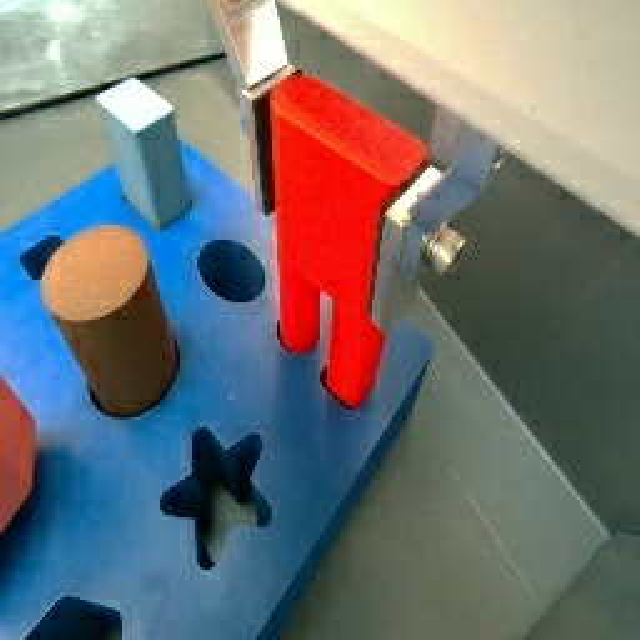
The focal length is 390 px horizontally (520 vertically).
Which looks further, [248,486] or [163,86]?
[163,86]

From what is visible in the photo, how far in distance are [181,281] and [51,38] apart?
32.3cm

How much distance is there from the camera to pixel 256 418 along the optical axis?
18.1 cm

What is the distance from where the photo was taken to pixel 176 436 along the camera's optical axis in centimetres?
17.5

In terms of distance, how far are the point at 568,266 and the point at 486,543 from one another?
12.1 centimetres

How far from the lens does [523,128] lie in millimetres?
67

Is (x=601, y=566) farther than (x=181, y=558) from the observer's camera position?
Yes

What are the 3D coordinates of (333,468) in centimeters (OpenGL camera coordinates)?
(0.9, -4.9, -17.1)

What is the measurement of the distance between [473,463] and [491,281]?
0.283ft

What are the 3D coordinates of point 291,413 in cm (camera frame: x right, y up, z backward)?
(-1.0, -3.3, -18.3)

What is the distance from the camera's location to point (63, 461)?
0.167 m

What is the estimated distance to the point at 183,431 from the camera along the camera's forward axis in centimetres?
17.6

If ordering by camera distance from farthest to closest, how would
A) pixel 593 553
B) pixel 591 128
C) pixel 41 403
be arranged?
pixel 593 553 > pixel 41 403 > pixel 591 128

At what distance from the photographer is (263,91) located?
0.127 m

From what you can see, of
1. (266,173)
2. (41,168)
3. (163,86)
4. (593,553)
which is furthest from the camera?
(163,86)

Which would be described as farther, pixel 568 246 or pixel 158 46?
pixel 158 46

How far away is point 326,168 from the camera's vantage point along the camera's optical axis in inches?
4.66

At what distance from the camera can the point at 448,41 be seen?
2.81 inches

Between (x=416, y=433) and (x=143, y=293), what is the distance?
16.4 centimetres

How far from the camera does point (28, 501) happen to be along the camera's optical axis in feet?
0.520

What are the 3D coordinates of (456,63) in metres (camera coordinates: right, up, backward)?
(0.027, 0.036, -0.072)

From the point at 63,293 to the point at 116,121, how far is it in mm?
99

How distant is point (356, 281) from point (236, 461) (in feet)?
0.302
